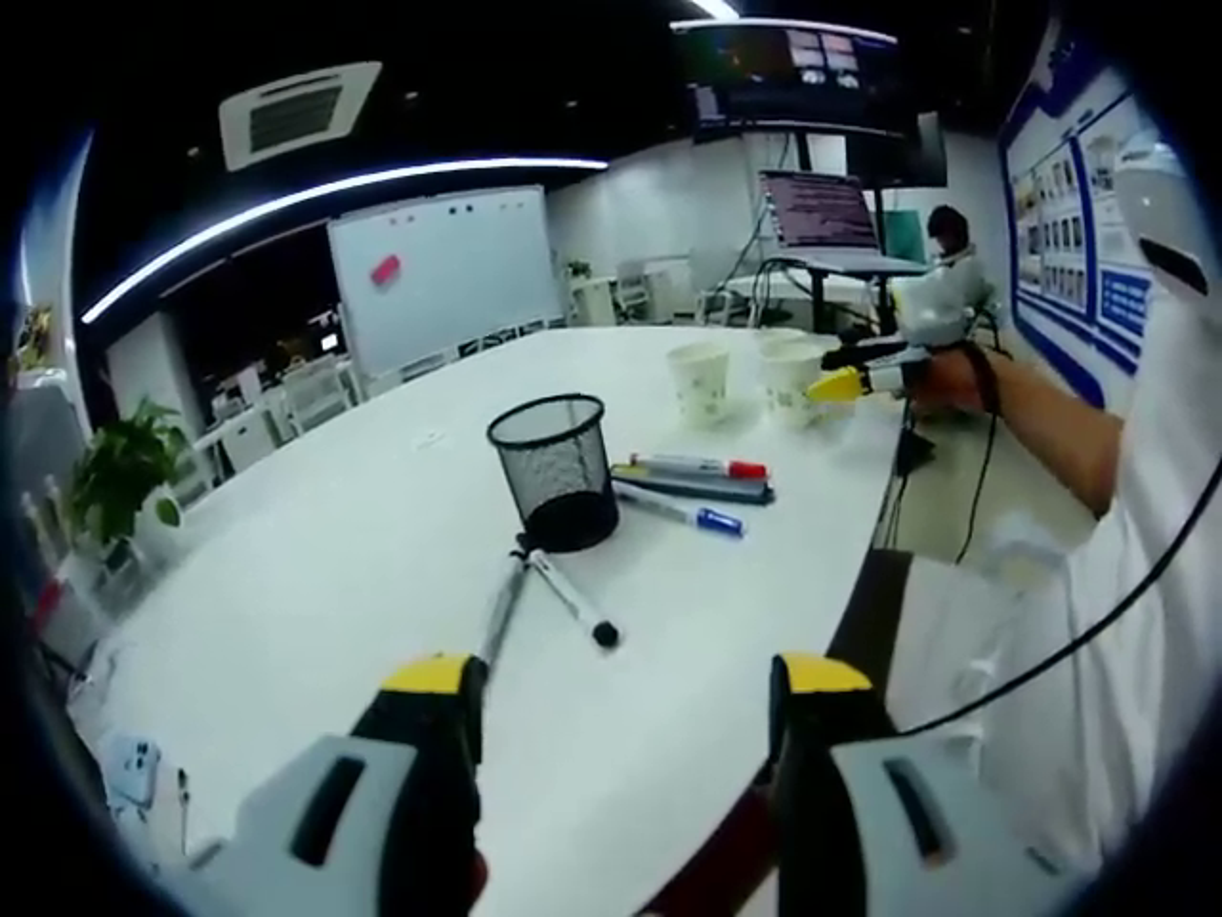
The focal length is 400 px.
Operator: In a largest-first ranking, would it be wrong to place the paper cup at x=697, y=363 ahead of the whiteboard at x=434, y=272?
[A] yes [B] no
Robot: [A]
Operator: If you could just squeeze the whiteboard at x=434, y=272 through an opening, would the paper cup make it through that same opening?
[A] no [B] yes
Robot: [B]
